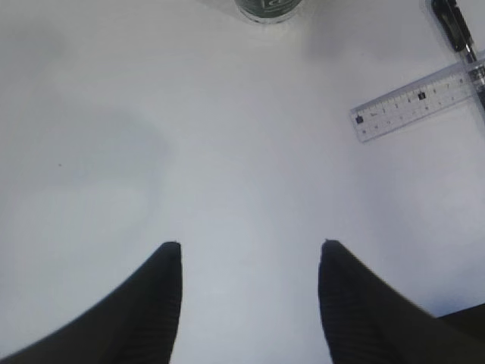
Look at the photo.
the pen camera depth: 29.1 centimetres.
the ruler physical width: 2.9 centimetres.
the ruler range from camera: 29.8 centimetres.
